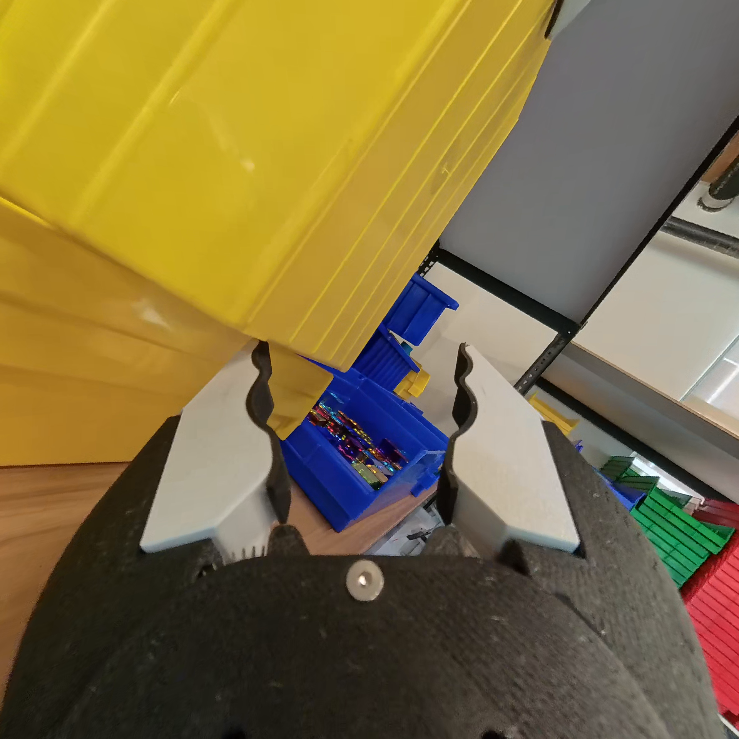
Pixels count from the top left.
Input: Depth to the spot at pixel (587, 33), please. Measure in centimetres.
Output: approx. 41.9 cm
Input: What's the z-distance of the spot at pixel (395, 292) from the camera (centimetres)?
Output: approx. 21.3 cm
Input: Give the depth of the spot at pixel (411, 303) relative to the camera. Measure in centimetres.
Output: approx. 53.8 cm
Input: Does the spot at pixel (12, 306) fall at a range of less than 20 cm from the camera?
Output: yep
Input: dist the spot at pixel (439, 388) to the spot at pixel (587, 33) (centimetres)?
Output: approx. 158.6 cm
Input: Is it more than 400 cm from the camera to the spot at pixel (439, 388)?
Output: nope
